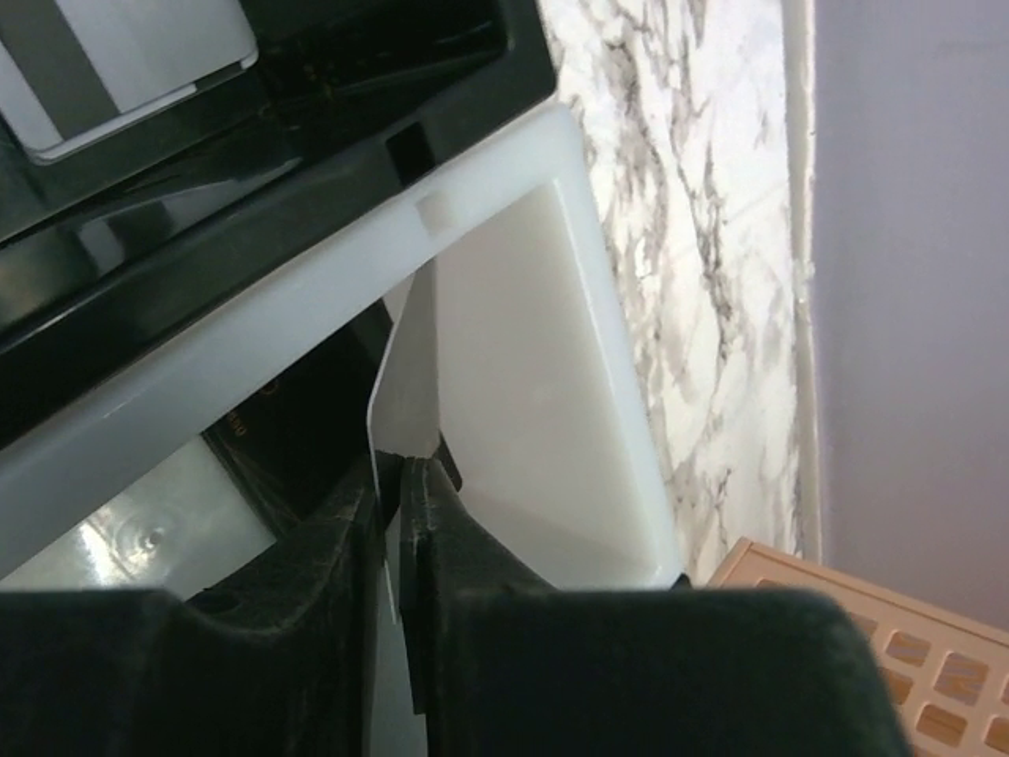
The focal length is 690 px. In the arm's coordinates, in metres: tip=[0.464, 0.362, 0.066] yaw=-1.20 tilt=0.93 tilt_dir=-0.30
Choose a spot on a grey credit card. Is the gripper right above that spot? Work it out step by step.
Grey credit card: at (81, 63)
Spot straight below the gripper: (320, 437)
Gap right in the image ≈ -0.048 m
Gap up in the image ≈ 0.082 m
Image right, in the arm's axes = (cos(yaw), sin(yaw)) = (cos(-1.20), sin(-1.20)) = (0.362, -0.932)
Image up, in the arm's axes = (-sin(yaw), cos(yaw)) = (0.932, 0.362)
Move = gap right · image right + gap up · image up = -0.048 · (0.362, -0.932) + 0.082 · (0.932, 0.362) = (0.059, 0.074) m
New position = tip + move = (0.464, 0.362) + (0.059, 0.074) = (0.523, 0.436) m
Length of the move = √(0.059² + 0.074²) = 0.095 m
Lined up (within 0.02 m)? 0.095 ≥ 0.02, so no
